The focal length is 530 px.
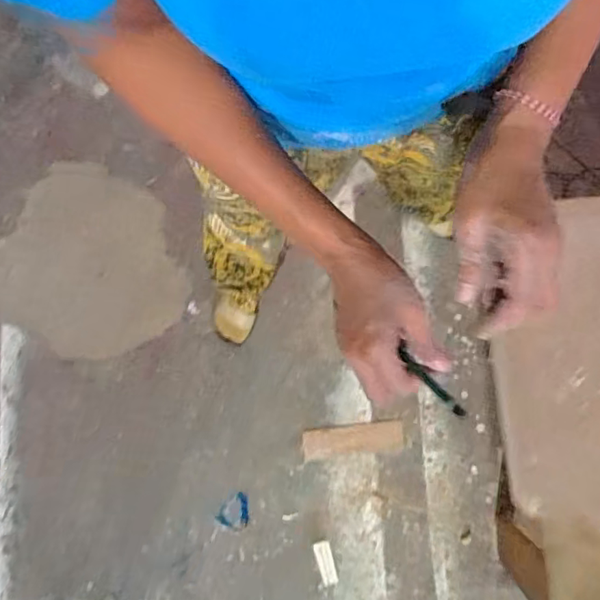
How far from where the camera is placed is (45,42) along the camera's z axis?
53.28 inches

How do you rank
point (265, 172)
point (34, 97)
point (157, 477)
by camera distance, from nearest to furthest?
point (265, 172)
point (157, 477)
point (34, 97)

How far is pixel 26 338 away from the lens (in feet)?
4.27

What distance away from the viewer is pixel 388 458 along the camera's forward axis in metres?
1.15

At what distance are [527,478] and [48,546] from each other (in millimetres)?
1174

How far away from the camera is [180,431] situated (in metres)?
1.21

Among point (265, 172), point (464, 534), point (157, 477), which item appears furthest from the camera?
point (157, 477)

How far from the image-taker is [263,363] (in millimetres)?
1200

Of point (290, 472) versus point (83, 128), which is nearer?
point (290, 472)

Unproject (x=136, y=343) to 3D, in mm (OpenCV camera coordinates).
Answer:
(-365, 94, 1270)

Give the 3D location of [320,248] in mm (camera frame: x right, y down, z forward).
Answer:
(16, -37, 369)

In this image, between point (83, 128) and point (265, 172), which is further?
point (83, 128)

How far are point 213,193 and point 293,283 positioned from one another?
1.870 feet

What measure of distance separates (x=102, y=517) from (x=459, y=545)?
0.76 m

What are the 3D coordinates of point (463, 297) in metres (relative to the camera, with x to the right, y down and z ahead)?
(0.105, -0.002, 0.329)

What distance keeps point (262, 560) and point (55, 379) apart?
607 millimetres

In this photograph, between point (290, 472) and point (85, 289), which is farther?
point (85, 289)

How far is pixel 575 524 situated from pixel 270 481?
0.88 m

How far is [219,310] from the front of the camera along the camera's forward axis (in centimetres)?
120.4

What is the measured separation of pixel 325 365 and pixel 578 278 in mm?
841

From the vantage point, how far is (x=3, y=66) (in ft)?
4.48

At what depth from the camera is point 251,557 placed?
3.877 ft

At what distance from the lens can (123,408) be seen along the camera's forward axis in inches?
49.26
